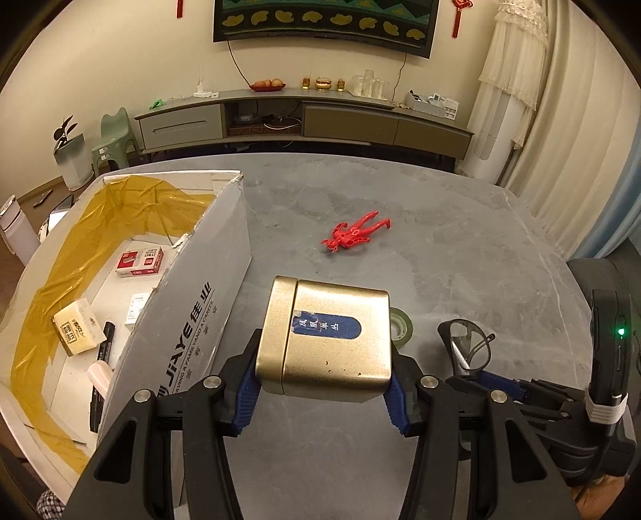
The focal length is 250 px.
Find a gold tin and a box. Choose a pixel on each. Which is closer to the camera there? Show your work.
Gold tin: pixel (327, 340), depth ≈ 8.4 cm
Box: pixel (192, 320), depth ≈ 16.0 cm
Compare the depths: 8.4 < 16.0
Closer: gold tin
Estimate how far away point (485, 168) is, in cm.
141.1
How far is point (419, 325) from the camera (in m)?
0.258
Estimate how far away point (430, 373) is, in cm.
22.0
